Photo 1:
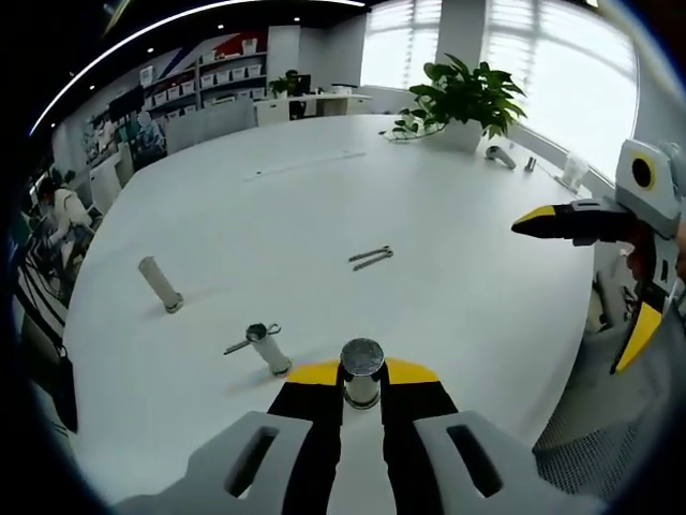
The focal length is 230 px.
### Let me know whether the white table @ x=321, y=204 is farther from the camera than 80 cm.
No

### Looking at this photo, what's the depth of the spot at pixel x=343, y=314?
20.3 cm

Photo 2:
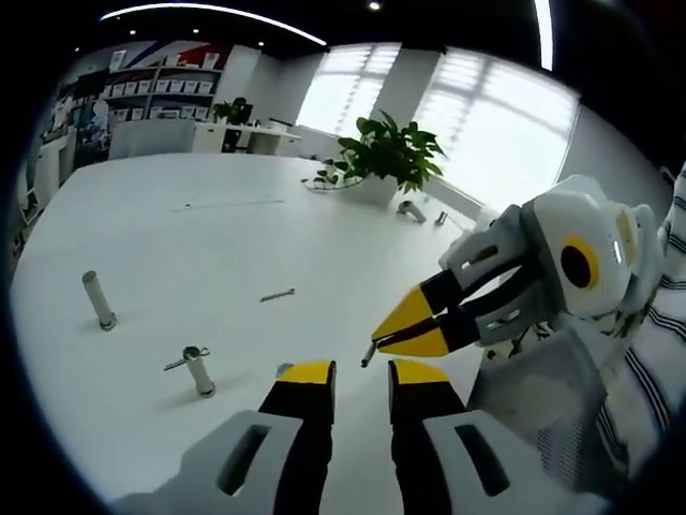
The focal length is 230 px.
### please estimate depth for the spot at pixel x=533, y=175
164.5 cm

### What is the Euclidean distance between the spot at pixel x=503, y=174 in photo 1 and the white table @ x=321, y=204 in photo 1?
59.4 cm

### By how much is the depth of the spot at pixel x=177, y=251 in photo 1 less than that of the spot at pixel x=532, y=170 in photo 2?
139.4 cm

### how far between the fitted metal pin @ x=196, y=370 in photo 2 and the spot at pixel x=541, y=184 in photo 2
260.3 cm

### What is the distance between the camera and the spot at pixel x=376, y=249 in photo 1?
26.9 cm

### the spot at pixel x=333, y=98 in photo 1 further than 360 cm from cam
No

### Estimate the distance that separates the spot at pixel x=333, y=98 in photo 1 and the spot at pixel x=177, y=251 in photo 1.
321.6 cm

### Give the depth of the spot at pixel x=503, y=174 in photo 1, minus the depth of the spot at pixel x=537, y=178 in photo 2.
-105.7 cm

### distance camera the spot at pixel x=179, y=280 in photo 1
21.0 cm

